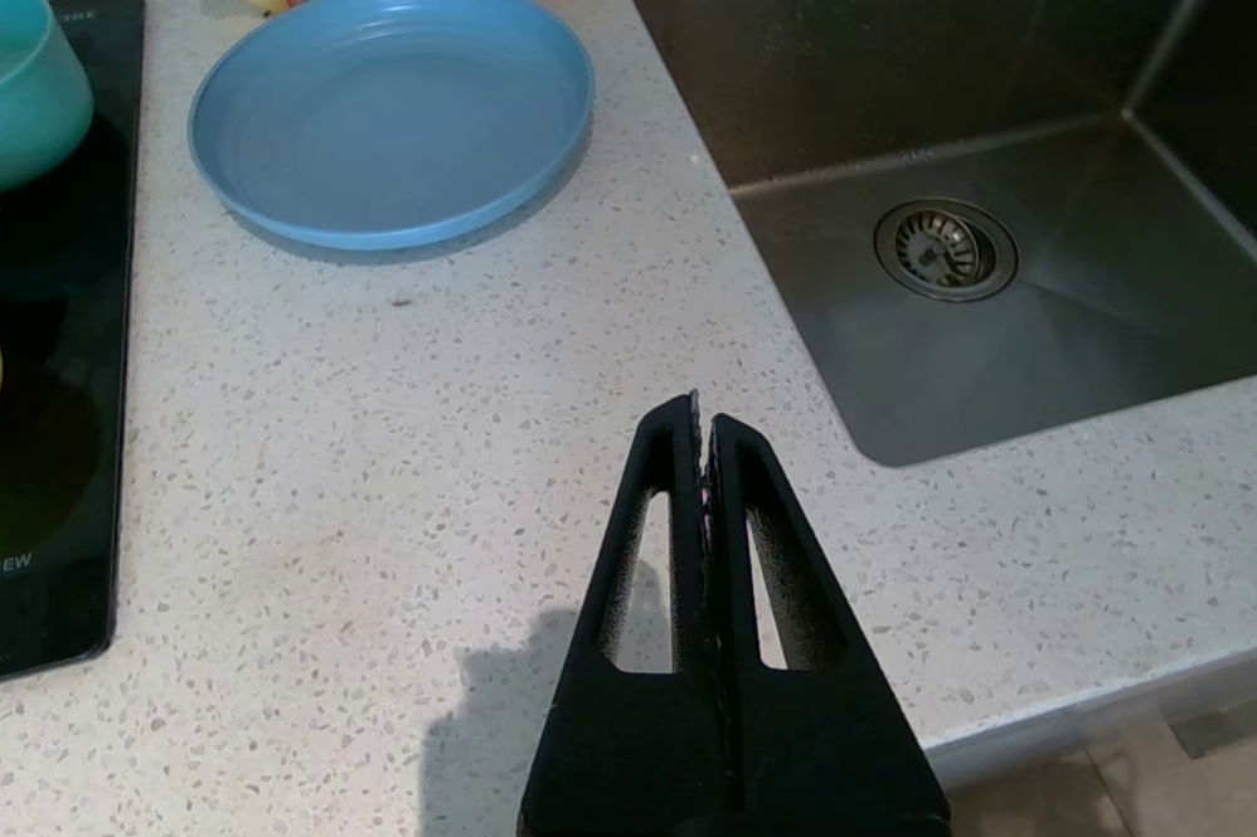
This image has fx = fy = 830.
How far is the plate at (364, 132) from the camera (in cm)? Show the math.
Actual size ≈ 19.3 cm
Edges: (189, 132), (591, 132)
Apparent size = 591 - 189 = 402 px
Depth = focal length * actual size / apparent size = 830 * 19.3 / 402 = 39.8 cm
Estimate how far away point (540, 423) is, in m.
0.337
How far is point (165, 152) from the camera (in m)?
0.424
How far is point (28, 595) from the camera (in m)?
0.300
